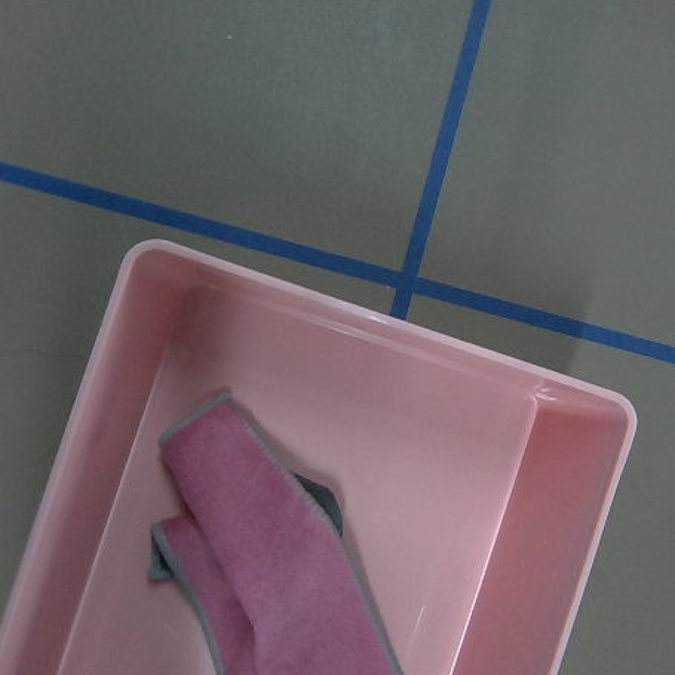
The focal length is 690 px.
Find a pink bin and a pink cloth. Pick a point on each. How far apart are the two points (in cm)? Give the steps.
Pink bin: at (471, 462), depth ~ 41.4 cm
Pink cloth: at (258, 551), depth ~ 37.5 cm
Gap in the image plane ~ 12.8 cm
Depth gap = 41.4 - 37.5 = 3.9 cm
Total distance = sqrt(gap in the image plane**2 + depth gap**2) = sqrt(12.8**2 + 3.9**2) = 13.4 cm
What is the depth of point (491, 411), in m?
0.414
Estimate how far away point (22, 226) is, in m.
0.385
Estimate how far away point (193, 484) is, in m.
0.381
